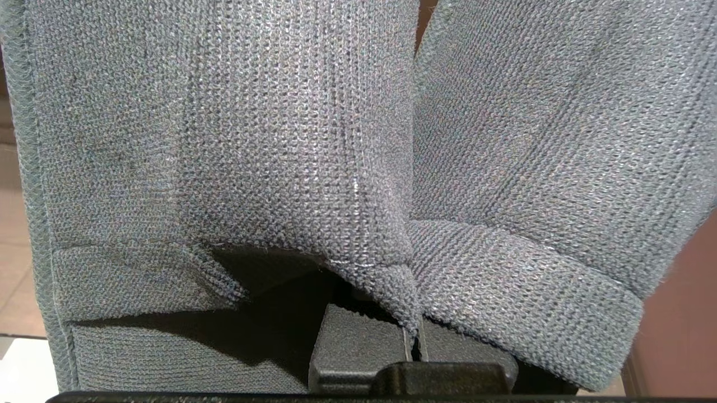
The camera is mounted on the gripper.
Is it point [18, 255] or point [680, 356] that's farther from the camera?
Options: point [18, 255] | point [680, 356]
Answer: point [18, 255]
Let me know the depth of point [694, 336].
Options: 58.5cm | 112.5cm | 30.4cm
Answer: 58.5cm
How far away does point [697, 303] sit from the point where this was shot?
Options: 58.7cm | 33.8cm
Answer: 58.7cm
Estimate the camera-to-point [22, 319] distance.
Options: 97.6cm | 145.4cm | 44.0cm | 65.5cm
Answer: 65.5cm
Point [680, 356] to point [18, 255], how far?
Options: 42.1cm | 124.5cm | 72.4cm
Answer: 124.5cm
